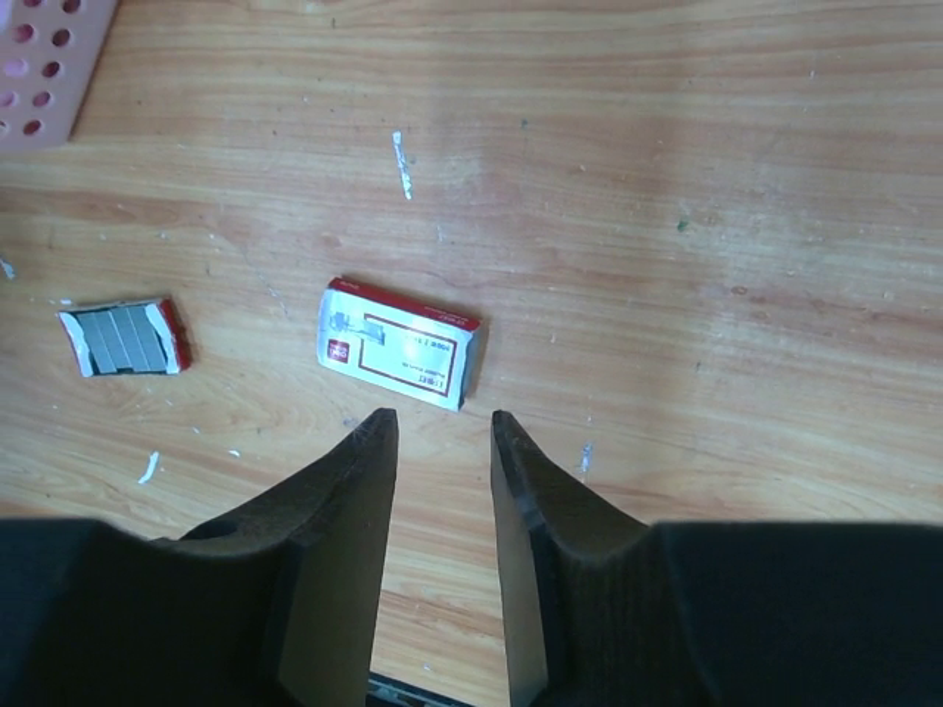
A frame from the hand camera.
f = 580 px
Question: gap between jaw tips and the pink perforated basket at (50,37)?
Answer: Roughly 22.8 cm.

